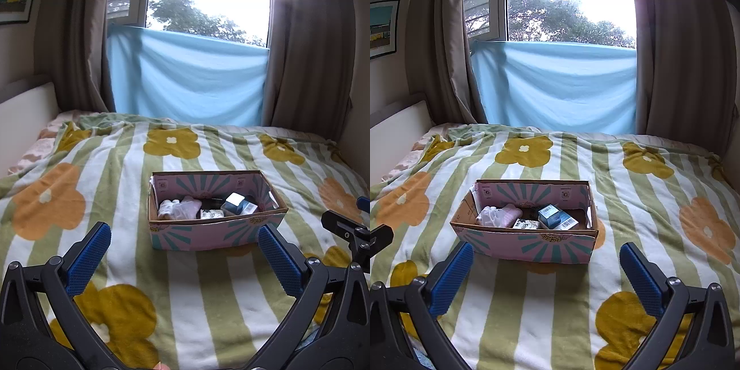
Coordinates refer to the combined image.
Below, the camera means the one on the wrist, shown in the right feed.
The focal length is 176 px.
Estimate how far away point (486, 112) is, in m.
1.124
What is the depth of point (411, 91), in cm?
82.3
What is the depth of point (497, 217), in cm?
43.8
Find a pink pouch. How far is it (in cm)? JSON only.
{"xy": [511, 215], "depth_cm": 44.9}
